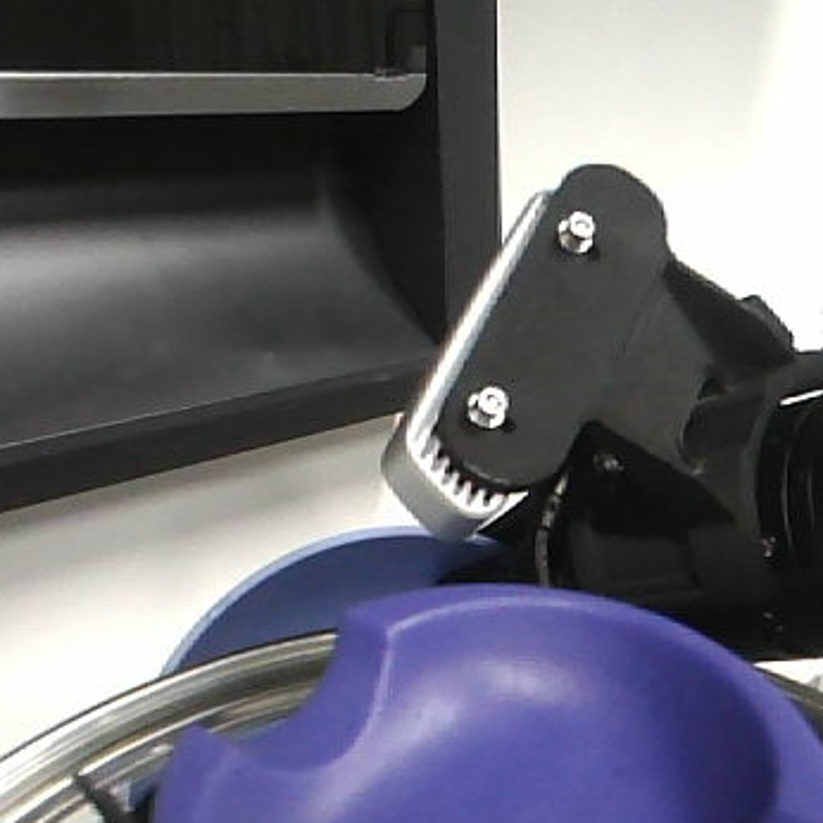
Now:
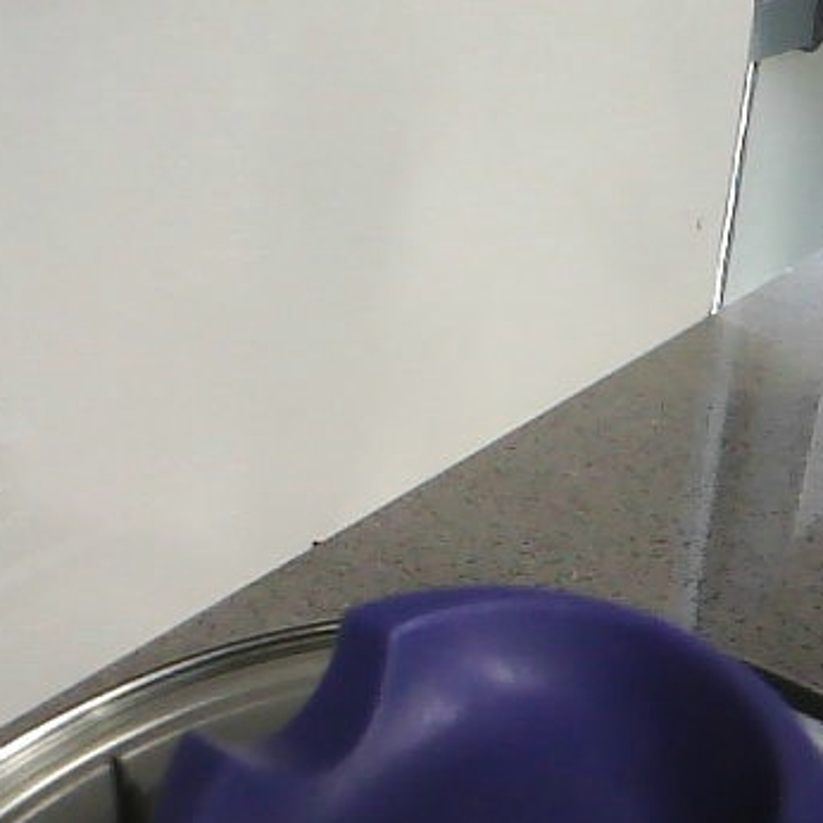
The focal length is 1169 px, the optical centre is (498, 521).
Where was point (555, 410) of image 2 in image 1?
hidden
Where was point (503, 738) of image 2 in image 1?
moved
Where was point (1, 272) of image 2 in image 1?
hidden
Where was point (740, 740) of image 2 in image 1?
on the gripper
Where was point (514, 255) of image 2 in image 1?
hidden
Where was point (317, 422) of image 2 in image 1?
hidden
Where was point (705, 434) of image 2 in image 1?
hidden
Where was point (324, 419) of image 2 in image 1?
hidden
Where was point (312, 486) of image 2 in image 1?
out of view
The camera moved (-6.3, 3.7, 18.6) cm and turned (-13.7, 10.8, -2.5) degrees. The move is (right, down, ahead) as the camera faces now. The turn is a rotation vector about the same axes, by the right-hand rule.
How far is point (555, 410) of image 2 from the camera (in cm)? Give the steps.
Same point in image 1: hidden, so can't triangulate
Depth ≈ 62.8 cm
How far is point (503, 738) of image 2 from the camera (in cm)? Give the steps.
Same point in image 1: it moved, so can't triangulate
Depth ≈ 12.7 cm
